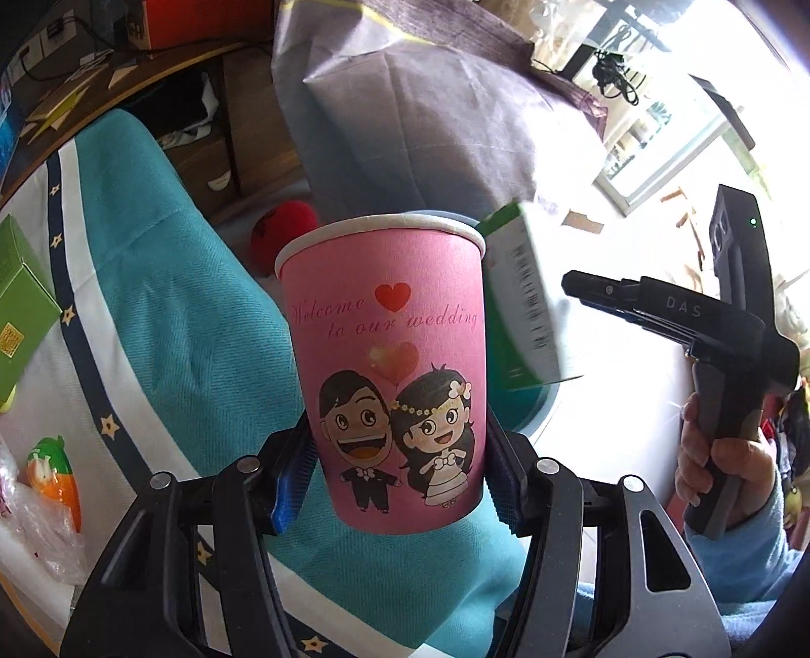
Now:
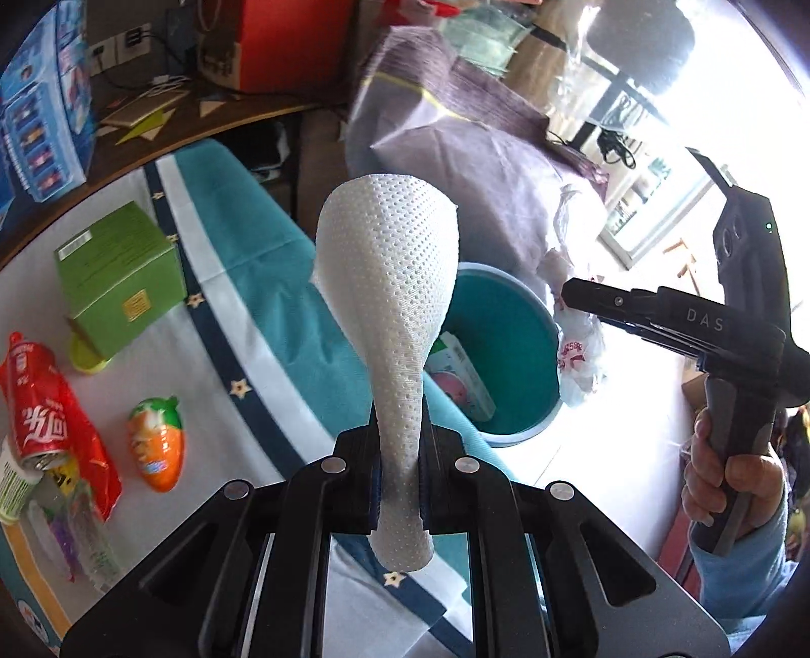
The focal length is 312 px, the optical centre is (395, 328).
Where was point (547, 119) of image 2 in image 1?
[532, 45]
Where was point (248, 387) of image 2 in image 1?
[116, 425]
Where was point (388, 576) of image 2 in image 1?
[306, 643]
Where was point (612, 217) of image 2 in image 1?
[608, 160]
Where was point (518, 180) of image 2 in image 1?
[494, 107]
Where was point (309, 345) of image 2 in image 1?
[176, 364]
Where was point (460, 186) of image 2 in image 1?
[415, 115]
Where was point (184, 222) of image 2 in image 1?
[68, 218]
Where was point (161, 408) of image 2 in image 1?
[47, 454]
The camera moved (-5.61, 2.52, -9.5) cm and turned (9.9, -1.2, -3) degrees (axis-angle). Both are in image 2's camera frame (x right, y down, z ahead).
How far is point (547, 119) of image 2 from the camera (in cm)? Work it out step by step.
In image 1: (532, 45)
Lens distortion: too large to triangulate
Depth ≈ 54.0 cm
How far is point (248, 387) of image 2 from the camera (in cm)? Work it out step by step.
In image 1: (116, 425)
Lens distortion: too large to triangulate
Depth ≈ 20.8 cm
